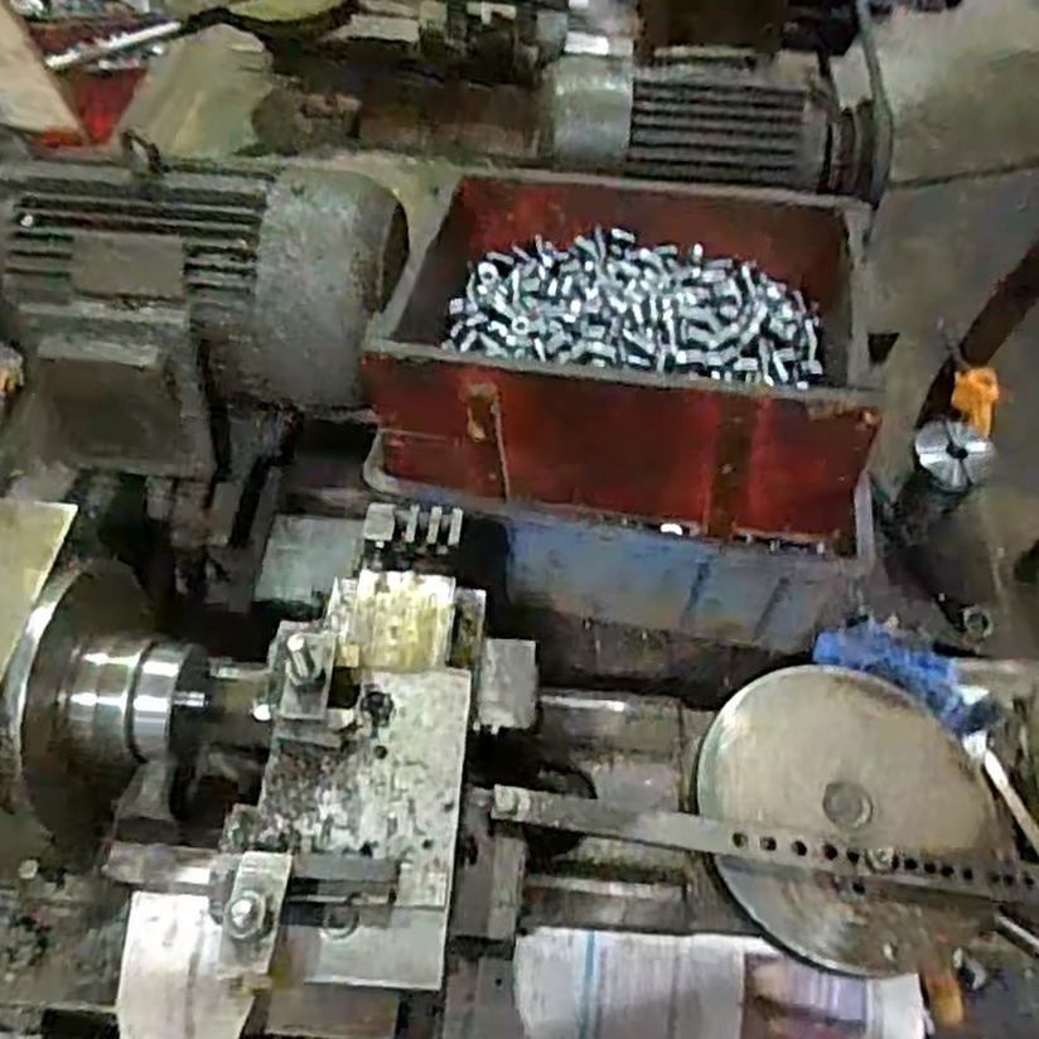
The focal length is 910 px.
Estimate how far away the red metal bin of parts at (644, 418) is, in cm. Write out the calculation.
Opposite edges: (364, 349), (881, 405)
True size ≈ 41.0 cm
Apparent size = √((881 − 364)² + (405 − 349)²) = 520 px
Distance from the camera = focal length × true size / apparent size = 910 × 41.0 / 520 = 71.8 cm
